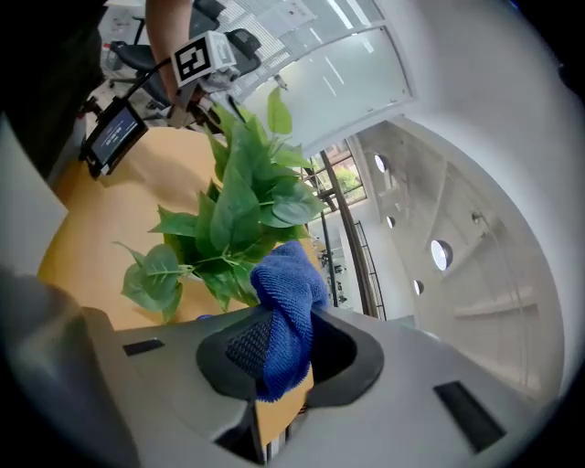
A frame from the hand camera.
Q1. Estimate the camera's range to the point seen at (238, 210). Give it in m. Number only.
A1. 0.14

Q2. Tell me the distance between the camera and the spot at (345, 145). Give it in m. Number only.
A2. 4.66

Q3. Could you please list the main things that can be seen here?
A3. In view are a gripper, a blue cloth, green leaves, a wooden-coloured table, a person's arm, a device with a screen, a black-and-white marker, dark chairs, glass panels and round ceiling lights.

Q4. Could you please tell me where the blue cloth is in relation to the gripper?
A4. The blue cloth is held between the jaws of the gripper.

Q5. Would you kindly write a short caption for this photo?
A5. A gripper at work near a table in a bright indoor space.

